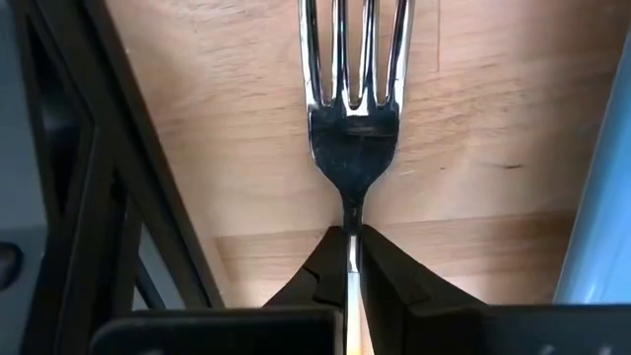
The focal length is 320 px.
depth reading for the point at (447, 325): 43 millimeters
dist the point at (213, 195) to the point at (133, 130): 31 millimeters
fork position in the image: (355, 109)
